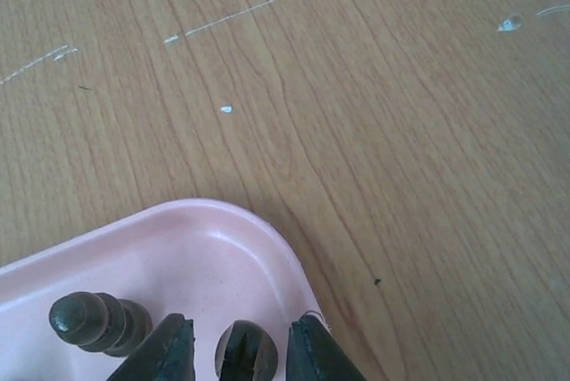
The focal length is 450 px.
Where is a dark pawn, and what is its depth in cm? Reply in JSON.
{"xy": [97, 322], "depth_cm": 10.4}
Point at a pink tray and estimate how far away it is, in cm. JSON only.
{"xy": [201, 259], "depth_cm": 14.1}
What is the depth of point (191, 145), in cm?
15.9
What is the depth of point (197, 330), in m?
0.134
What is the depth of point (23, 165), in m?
0.165
